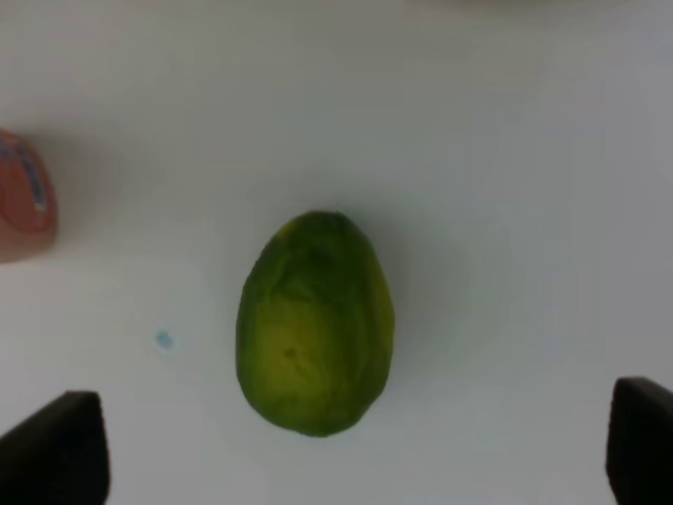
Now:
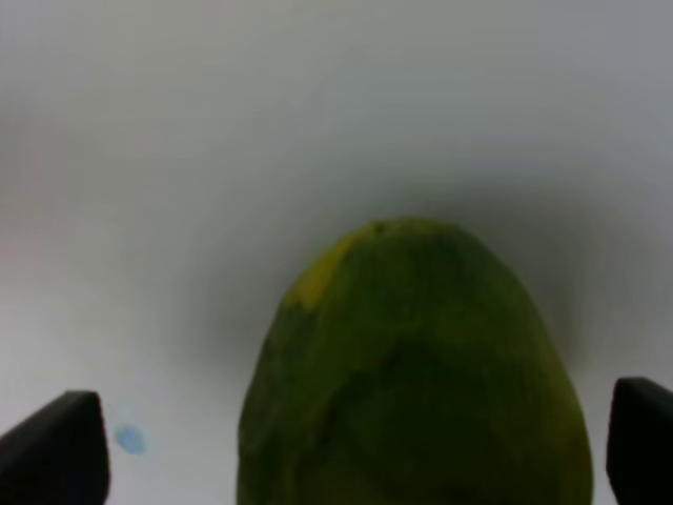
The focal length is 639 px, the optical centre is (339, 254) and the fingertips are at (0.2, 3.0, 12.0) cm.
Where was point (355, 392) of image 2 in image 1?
[292, 264]
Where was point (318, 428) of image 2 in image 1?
[277, 278]
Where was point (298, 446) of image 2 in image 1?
[268, 287]
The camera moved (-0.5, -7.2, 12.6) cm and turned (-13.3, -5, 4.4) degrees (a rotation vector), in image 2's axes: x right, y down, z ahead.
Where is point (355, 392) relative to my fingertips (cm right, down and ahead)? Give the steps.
In image 1: (292, 264)
Lens distortion: small
Without the rotation = (292, 264) rotated by (13.3, 5, -4.4) degrees = (343, 115)
Disparity in y = 115 - 392 = -277 px
Pixels from centre = 115 - 254 = -139 px
Depth = (focal length * move down - pixels from centre * move ahead) / disparity = (639 * (-7.2) - (-139) * 12.6) / (-277) = (-4600.8 - (-1751.4)) / (-277) = -2849.4 / (-277) = 10.3 cm
Right of the camera = (x - centre x) * depth / focal length = (355 - 339) * 10.3 / 639 = 0.3 cm
Down from the camera = (y - centre y) * depth / focal length = (392 - 254) * 10.3 / 639 = 2.2 cm
Offset = (right, down, depth) - fingertips = (0.3, 2.2, 10.3) - (0.2, 3.0, 12.0) = (0.1, -0.8, -1.7) cm
Would the fingertips close on that exact spot? maybe
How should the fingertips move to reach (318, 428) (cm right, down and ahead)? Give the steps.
In image 1: (277, 278)
Lens distortion: small
Without the rotation = (277, 278) rotated by (13.3, 5, -4.4) degrees = (329, 131)
Disparity in y = 131 - 428 = -297 px
Pixels from centre = 131 - 254 = -123 px
Depth = (focal length * move down - pixels from centre * move ahead) / disparity = (639 * (-7.2) - (-123) * 12.6) / (-297) = (-4600.8 - (-1549.8)) / (-297) = -3051 / (-297) = 10.3 cm
Right of the camera = (x - centre x) * depth / focal length = (318 - 339) * 10.3 / 639 = -0.3 cm
Down from the camera = (y - centre y) * depth / focal length = (428 - 254) * 10.3 / 639 = 2.8 cm
Offset = (right, down, depth) - fingertips = (-0.3, 2.8, 10.3) - (0.2, 3.0, 12.0) = (-0.5, -0.2, -1.7) cm
Would the fingertips close on that exact spot? yes
